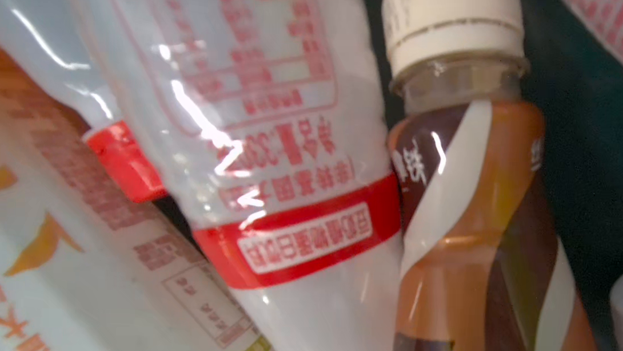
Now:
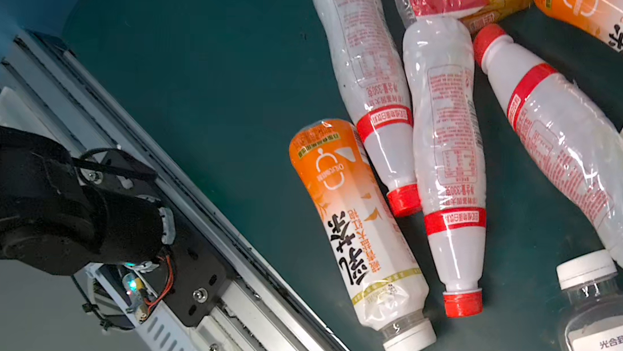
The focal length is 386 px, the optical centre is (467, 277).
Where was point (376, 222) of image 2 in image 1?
[57, 269]
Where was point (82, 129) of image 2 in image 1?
out of view
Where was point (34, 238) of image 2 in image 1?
moved
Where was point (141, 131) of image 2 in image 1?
out of view
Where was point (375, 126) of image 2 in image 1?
out of view
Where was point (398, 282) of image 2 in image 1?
out of view
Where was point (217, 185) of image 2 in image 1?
out of view
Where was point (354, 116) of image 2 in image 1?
out of view
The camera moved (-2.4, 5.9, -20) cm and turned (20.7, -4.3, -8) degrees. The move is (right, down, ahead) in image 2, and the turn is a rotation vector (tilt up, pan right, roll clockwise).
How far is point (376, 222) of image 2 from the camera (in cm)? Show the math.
Match in image 1: (57, 269)
Lens distortion: small
Corrected for the turn = (57, 269) rotated by (-20.7, 4.3, 8) degrees = (98, 354)
Parallax in x = 98 − 376 = -278 px
Pixels from centre = 98 − 467 = -369 px
Depth = (focal length × move right − pixels from centre × move ahead) ÷ parallax = (386 × (-2.4) − (-369) × (-20)) ÷ (-278) = (-926.4 − 7380) ÷ (-278) = -8306.4 ÷ (-278) = 29.9 cm
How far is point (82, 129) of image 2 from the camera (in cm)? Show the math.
Match in image 1: out of view, so can't triangulate
Estimated depth ≈ 42.7 cm
